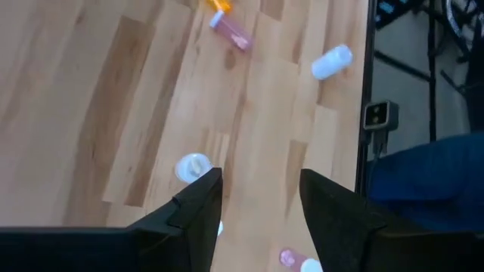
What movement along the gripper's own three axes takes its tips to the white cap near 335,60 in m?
Right by 0.125 m, then up by 0.040 m, then forward by 0.284 m.
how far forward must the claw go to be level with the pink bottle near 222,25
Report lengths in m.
0.297 m.
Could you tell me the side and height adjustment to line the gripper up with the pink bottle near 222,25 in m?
Left by 0.042 m, then up by 0.089 m.
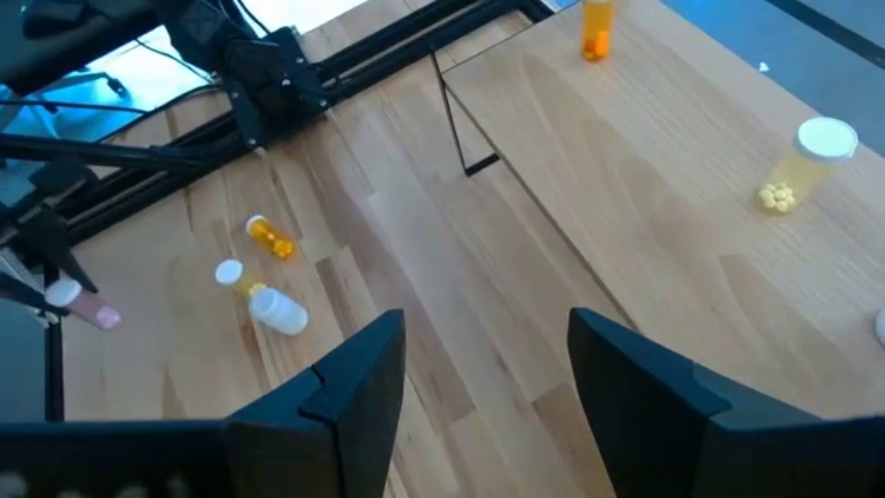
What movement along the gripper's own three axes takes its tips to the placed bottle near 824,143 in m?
Right by 0.185 m, then up by 0.026 m, then forward by 0.142 m.
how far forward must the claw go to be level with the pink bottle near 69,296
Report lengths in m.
0.234 m.
